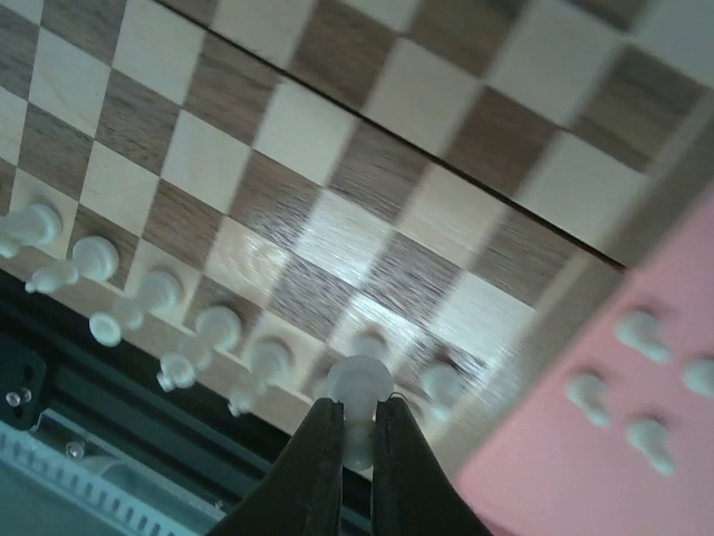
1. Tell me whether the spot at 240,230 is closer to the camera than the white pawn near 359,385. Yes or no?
No.
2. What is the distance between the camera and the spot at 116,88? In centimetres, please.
I'd estimate 16.5 centimetres.
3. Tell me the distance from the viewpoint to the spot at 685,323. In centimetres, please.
The spot at 685,323 sits about 17.7 centimetres away.
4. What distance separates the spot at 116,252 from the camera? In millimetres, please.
About 190 millimetres.
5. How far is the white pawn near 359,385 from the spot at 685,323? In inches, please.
They're about 6.2 inches apart.
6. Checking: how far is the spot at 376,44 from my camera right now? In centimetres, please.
14.3 centimetres or so.
